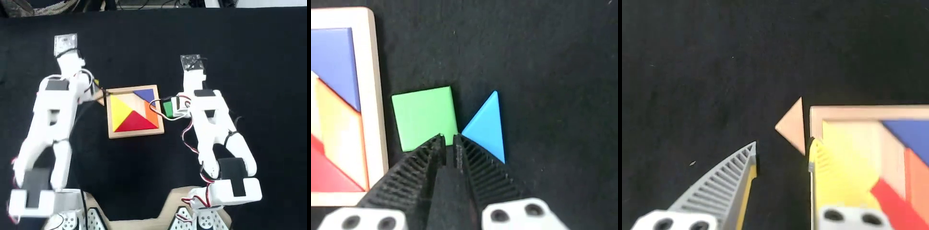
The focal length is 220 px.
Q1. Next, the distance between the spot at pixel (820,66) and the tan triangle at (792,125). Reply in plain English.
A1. ~5.8 cm

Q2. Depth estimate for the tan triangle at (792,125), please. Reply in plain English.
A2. 18.3 cm.

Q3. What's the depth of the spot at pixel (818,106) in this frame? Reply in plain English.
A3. Close to 18.7 cm.

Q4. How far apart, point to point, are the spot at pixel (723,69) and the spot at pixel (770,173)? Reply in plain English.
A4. About 9.8 cm apart.

